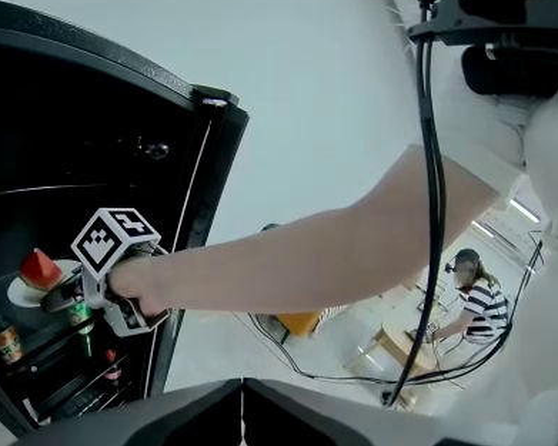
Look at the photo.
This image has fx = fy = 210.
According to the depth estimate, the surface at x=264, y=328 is one hundred forty-five centimetres from the camera.
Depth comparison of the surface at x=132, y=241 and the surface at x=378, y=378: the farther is the surface at x=378, y=378.
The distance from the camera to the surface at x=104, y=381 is forty centimetres.
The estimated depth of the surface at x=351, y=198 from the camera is two hundred forty-two centimetres.
